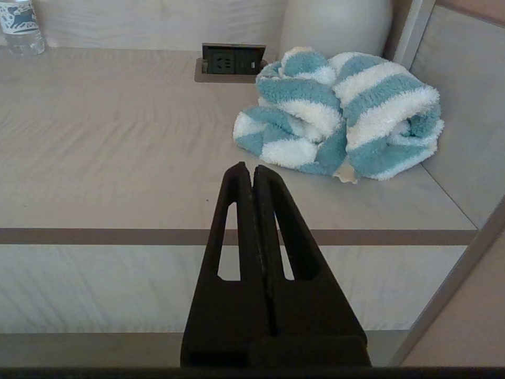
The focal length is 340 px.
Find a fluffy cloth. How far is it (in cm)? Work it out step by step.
Position in the image: (344, 121)
Edge pixels: (260, 96), (438, 136)
Apparent span = √((438 - 260)² + (136 - 96)²) = 182 px
True span ≈ 19.6 cm
Distance from the camera = focal length · true span / apparent span = 340 · 19.6 / 182 = 36.6 cm
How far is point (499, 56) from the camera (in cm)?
29.3
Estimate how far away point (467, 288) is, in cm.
35.4
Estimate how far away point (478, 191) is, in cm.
31.8
